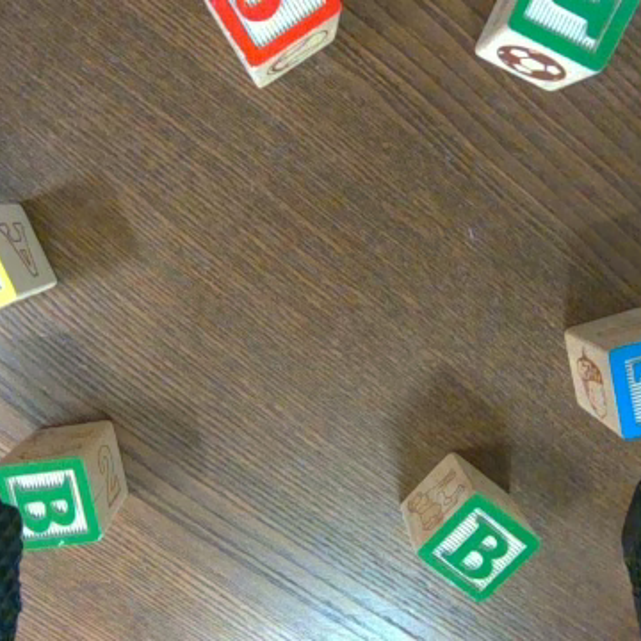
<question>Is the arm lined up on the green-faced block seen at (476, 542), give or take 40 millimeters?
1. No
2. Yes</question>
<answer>1</answer>
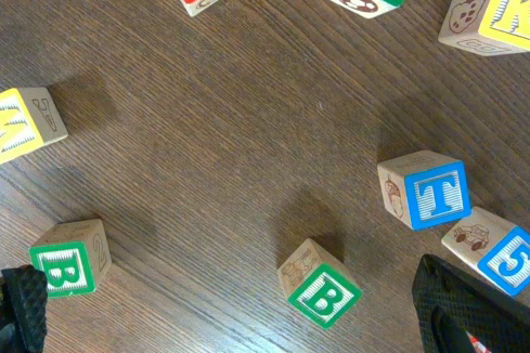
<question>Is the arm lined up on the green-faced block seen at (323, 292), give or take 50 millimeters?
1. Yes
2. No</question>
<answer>2</answer>
